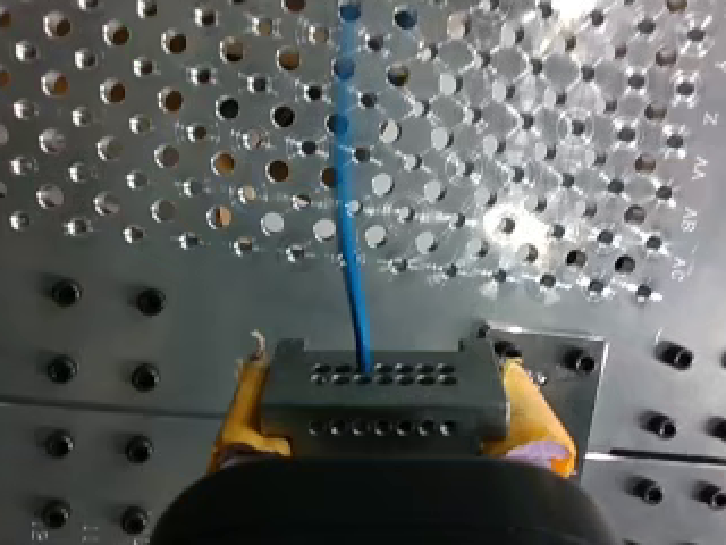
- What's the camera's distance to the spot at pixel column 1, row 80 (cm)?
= 24.4
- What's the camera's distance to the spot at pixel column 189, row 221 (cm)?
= 25.6
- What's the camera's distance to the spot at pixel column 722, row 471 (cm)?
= 29.0
